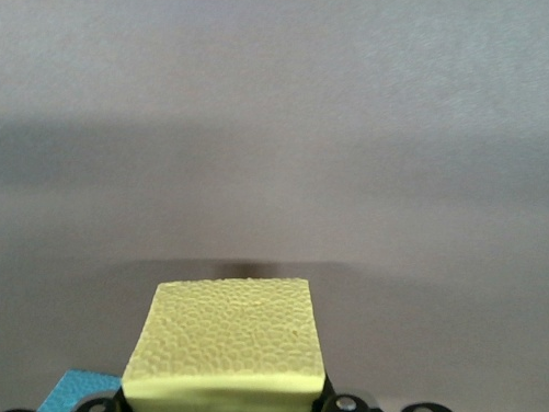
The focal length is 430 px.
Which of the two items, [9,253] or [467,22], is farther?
[9,253]

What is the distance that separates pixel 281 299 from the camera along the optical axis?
0.509ft

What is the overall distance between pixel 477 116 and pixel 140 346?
165mm

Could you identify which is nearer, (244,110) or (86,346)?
(244,110)

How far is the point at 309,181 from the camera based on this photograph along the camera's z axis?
19.4cm

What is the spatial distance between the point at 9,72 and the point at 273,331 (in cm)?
16.0

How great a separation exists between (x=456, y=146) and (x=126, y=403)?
16.6cm

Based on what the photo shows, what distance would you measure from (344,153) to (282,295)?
0.234 feet

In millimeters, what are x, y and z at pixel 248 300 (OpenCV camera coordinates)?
(-10, 35, 154)

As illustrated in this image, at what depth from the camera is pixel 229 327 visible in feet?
0.46

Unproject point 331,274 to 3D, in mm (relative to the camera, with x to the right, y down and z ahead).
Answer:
(27, 33, 204)

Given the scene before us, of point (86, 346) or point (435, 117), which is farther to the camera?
point (86, 346)

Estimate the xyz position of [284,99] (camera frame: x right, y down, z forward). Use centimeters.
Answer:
(0.4, -4.7, 18.5)

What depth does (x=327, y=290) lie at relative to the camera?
0.21 m

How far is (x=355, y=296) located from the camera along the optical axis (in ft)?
0.68

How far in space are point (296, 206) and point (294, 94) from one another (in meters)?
0.05

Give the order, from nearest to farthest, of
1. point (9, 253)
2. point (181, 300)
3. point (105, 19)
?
point (181, 300)
point (105, 19)
point (9, 253)

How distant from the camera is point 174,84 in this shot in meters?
0.18

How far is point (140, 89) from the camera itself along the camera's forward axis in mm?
184

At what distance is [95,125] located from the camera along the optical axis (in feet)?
0.61

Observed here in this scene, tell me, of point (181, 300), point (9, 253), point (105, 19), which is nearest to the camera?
point (181, 300)

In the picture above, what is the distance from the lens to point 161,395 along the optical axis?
4.60 inches
